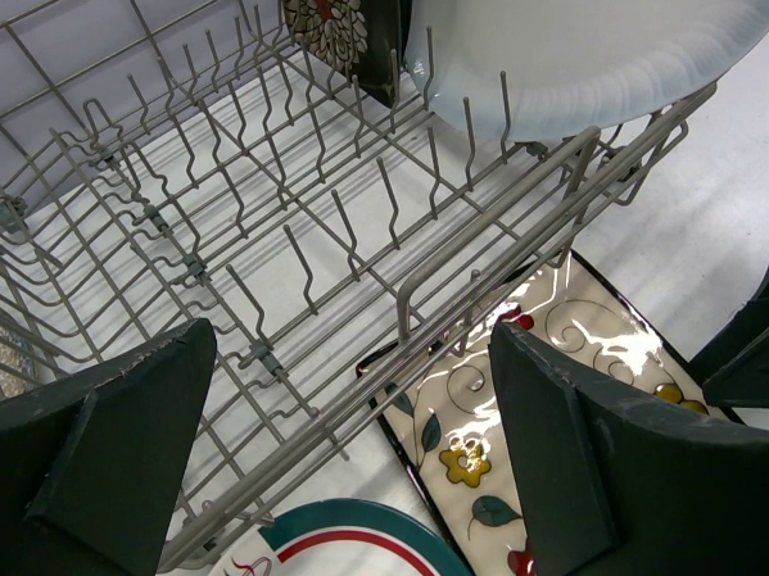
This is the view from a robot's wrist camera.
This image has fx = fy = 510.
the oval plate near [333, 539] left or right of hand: left
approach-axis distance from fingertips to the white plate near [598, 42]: 10.7 inches
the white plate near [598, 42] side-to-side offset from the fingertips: right by 6.6 inches
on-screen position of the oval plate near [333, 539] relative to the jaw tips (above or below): below
